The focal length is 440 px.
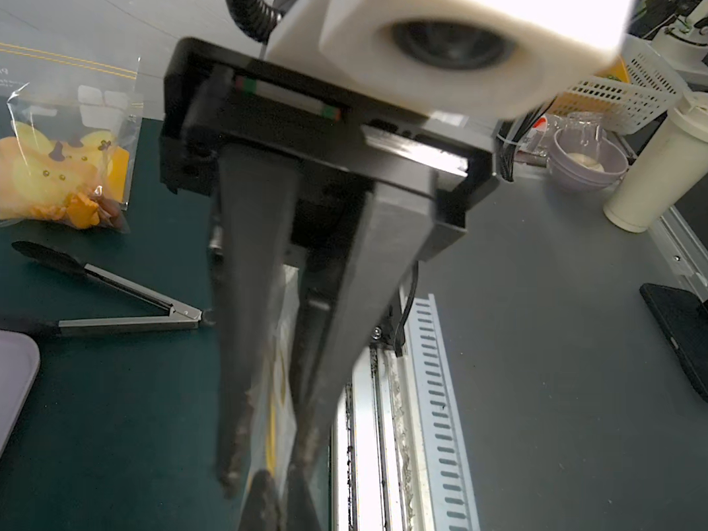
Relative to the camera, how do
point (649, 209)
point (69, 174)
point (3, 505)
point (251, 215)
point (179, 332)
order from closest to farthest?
1. point (251, 215)
2. point (3, 505)
3. point (179, 332)
4. point (69, 174)
5. point (649, 209)

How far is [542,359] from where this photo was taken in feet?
1.88

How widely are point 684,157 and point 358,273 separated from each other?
2.374 ft

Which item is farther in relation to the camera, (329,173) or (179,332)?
(179,332)

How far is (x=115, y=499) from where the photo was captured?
14.02 inches

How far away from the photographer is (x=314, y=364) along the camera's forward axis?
0.417 feet

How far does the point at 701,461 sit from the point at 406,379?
310mm

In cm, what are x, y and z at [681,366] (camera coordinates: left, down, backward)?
(-38.5, 11.2, -62.1)

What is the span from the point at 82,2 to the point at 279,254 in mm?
714

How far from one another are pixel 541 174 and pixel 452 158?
74.5 cm

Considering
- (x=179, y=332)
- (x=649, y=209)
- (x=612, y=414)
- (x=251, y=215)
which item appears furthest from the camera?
(x=649, y=209)

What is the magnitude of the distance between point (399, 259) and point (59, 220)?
0.54 metres

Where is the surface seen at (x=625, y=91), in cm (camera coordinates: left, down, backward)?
(-48.0, -29.8, -89.4)

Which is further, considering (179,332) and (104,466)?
(179,332)

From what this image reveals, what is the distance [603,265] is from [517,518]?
15.49 inches

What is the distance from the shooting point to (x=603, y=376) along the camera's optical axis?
22.83 inches

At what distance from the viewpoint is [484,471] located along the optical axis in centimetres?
46.9

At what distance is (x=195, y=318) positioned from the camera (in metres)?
0.47

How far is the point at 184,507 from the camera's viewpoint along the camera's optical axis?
36.9 cm

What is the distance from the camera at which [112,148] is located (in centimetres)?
51.6

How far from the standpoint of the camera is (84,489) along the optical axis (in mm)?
354

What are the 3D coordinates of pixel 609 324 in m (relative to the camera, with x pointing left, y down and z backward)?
(-0.317, 0.068, -0.637)

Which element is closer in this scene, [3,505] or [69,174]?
[3,505]
